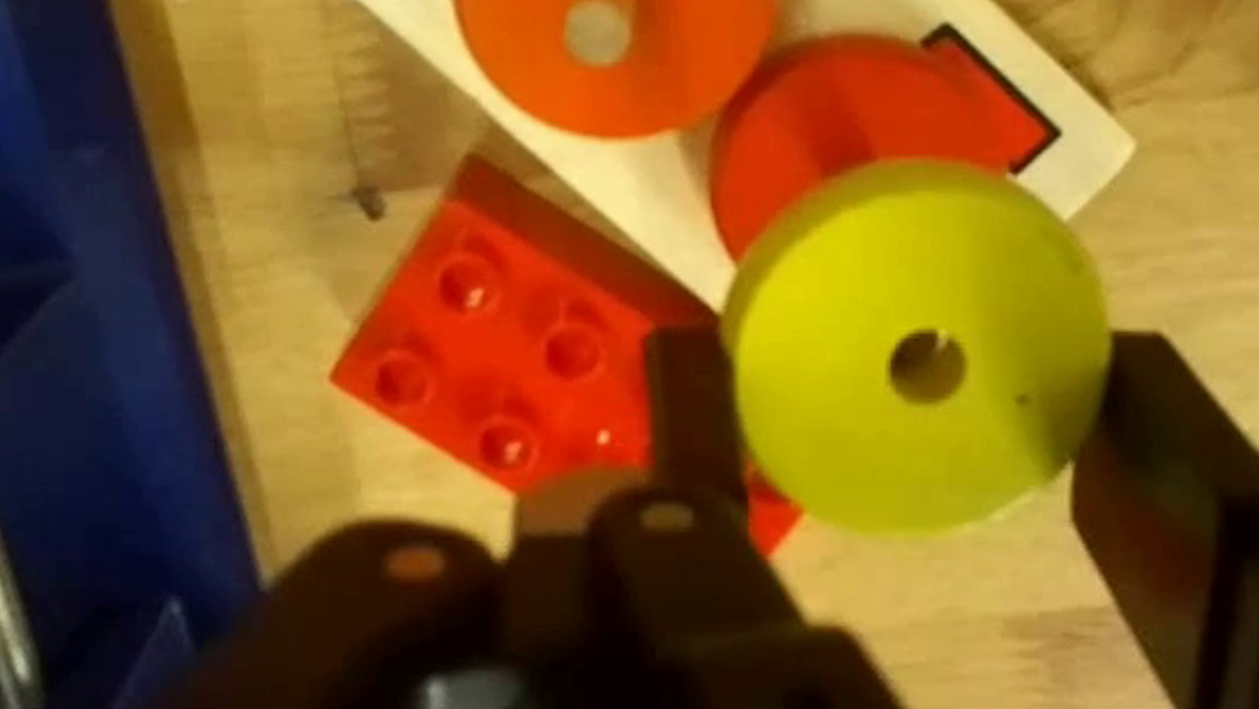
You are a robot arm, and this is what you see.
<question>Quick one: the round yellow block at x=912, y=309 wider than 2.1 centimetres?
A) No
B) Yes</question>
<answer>B)</answer>
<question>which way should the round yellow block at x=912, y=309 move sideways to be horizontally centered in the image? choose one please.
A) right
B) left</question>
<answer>B)</answer>
